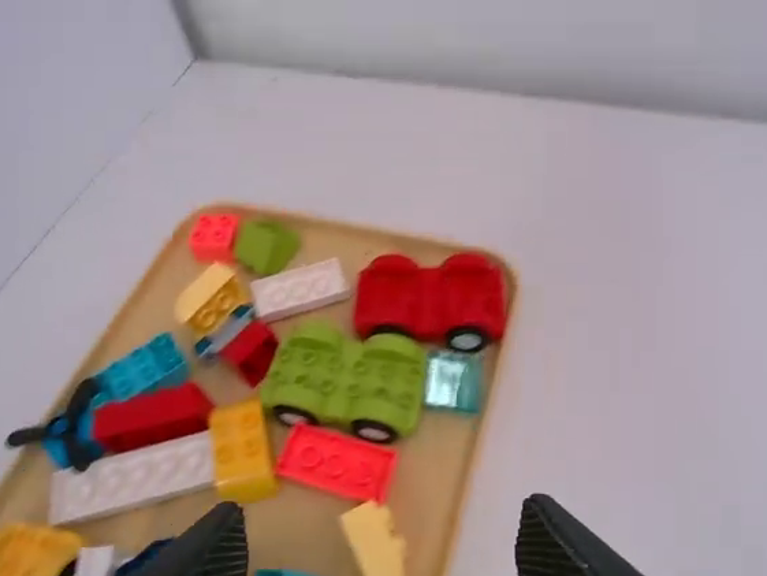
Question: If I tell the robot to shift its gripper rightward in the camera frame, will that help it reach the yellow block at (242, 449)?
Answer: No

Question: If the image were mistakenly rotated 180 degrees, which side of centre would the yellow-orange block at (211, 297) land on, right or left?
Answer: Right

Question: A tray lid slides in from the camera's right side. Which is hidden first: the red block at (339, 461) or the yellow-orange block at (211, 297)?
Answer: The red block

